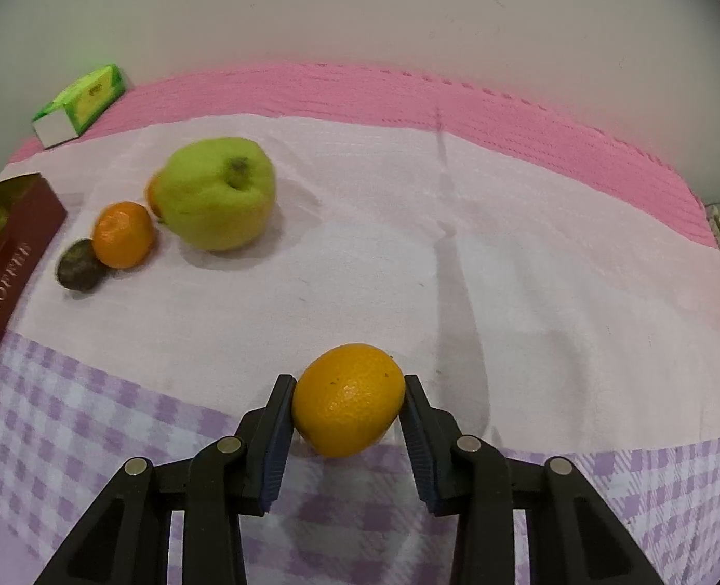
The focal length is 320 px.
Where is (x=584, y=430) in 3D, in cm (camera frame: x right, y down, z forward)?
(11.7, 6.9, 12.4)

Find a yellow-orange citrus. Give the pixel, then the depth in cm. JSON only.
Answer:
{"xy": [347, 399], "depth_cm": 9.3}

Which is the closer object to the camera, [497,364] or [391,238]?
[497,364]

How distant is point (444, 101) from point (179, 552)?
0.405 metres

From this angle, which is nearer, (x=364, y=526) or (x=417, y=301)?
(x=364, y=526)

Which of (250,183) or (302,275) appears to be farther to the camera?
(302,275)

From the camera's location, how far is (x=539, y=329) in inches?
5.92

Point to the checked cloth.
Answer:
(63, 417)

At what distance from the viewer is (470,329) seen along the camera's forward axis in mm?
148

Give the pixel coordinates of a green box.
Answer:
(81,101)

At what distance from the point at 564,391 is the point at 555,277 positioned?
0.228ft

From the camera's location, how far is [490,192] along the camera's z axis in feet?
0.675

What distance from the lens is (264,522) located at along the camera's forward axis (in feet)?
0.327

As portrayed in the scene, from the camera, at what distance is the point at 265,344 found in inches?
5.56

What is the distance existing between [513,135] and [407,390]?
284mm

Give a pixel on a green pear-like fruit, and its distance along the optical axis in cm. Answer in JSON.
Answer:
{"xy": [219, 194], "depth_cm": 12.4}

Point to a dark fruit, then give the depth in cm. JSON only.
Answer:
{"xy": [81, 265], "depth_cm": 13.5}

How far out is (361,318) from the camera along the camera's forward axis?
15.2 centimetres

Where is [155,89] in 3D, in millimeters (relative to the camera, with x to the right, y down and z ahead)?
(-280, -288, 312)

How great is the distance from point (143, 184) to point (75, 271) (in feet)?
0.319

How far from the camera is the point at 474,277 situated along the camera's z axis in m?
0.163

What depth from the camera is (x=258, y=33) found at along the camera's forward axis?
0.283 meters
